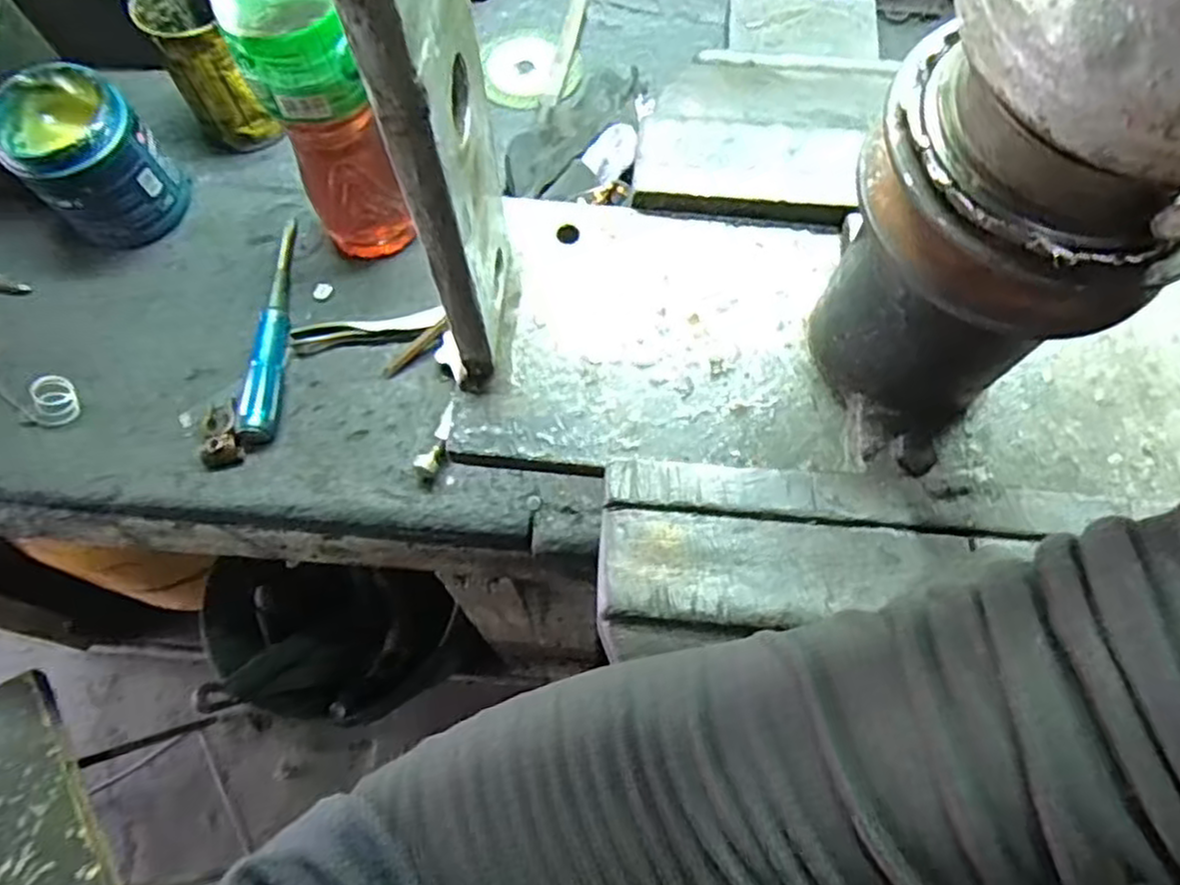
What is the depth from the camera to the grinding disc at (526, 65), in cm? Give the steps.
Edges: (482, 69), (584, 70)
True size across the view ≈ 9.4 cm
Size in pixels = √((584 - 482)² + (70 - 69)²) = 102 px
Focal length ≈ 730 px
Distance = focal length × true size / size in pixels = 730 × 9.4 / 102 = 67.3 cm
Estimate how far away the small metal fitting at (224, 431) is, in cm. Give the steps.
Edges: (228, 399), (228, 468)
True size across the view ≈ 4.9 cm
Size in pixels = 468 - 399 = 69 px
Distance = focal length × true size / size in pixels = 730 × 4.9 / 69 = 51.8 cm
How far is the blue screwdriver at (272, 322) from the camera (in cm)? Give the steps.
Edges: (293, 220), (252, 448)
True size across the view ≈ 17.6 cm
Size in pixels = √((293 - 252)² + (448 - 220)²) = 232 px
Distance = focal length × true size / size in pixels = 730 × 17.6 / 232 = 55.4 cm
